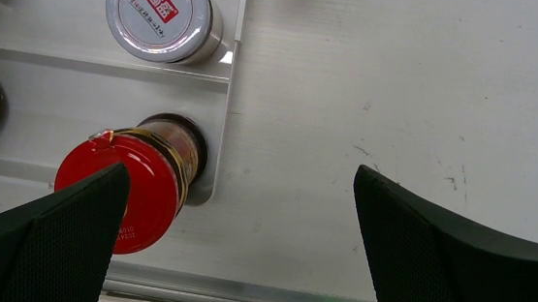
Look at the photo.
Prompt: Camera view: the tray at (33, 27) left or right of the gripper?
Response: Left.

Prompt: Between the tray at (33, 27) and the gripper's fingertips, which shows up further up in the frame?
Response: The tray at (33, 27).

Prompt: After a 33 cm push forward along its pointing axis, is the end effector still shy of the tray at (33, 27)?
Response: No.

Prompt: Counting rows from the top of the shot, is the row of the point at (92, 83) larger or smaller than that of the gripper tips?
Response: Smaller.

